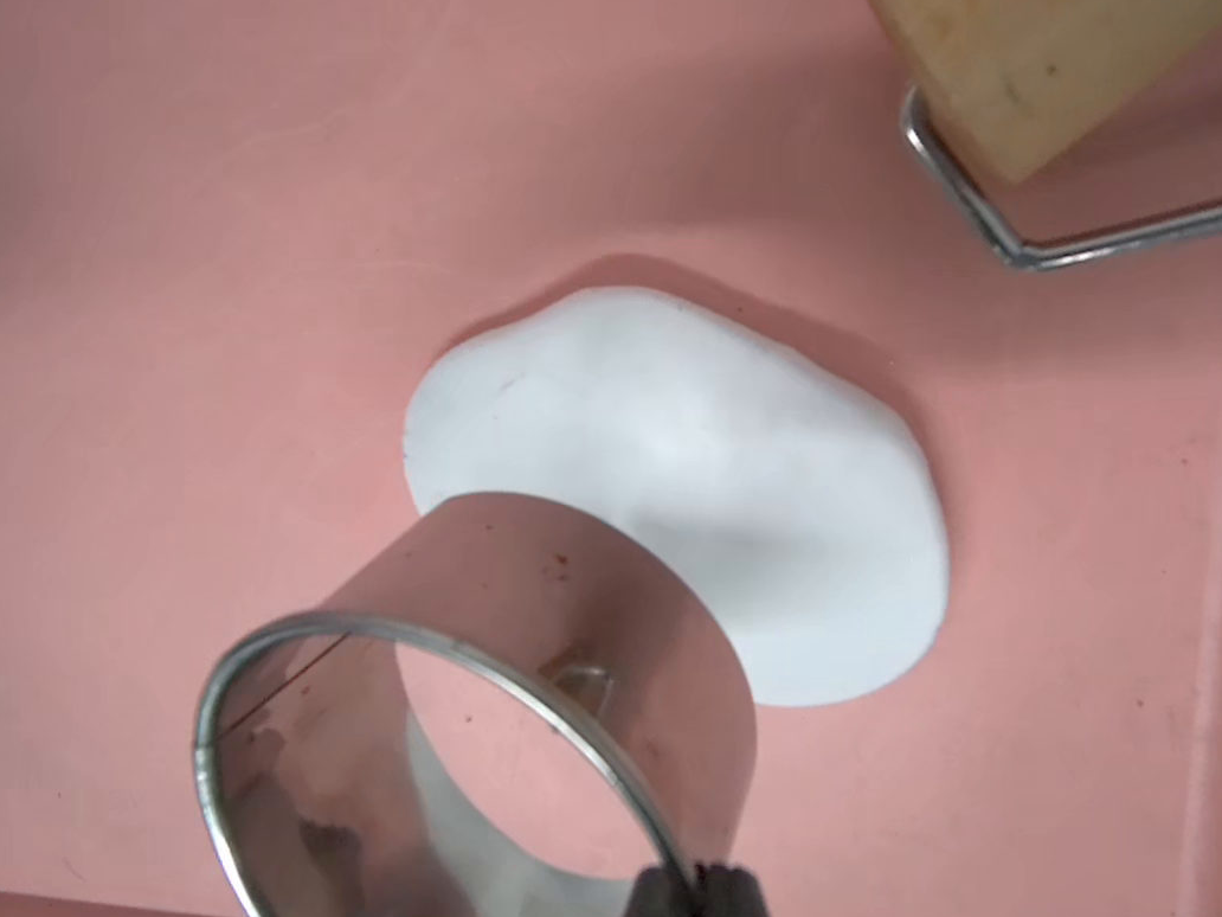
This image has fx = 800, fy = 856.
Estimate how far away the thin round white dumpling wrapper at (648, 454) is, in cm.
15.5
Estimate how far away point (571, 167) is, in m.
0.152
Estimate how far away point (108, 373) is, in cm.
18.4
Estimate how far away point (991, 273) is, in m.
0.144
